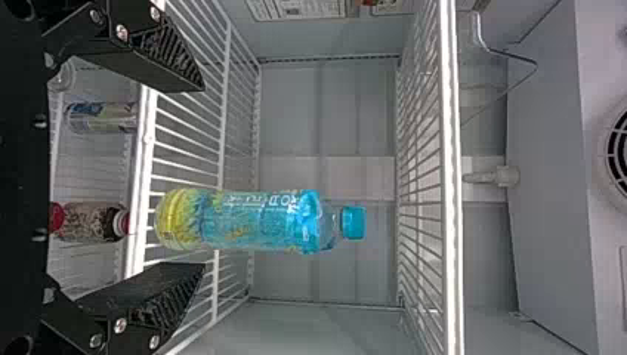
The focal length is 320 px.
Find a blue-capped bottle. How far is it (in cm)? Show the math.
Position in the image: (252, 221)
Edges: (155, 219), (365, 222)
Size in pixels = √((365 − 155)² + (222 − 219)²) = 210 px
Physical size ≈ 20.5 cm
Depth = focal length × physical size / size in pixels = 320 × 20.5 / 210 = 31.2 cm
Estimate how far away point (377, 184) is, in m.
0.61
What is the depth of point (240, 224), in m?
0.30
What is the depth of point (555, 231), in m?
0.44
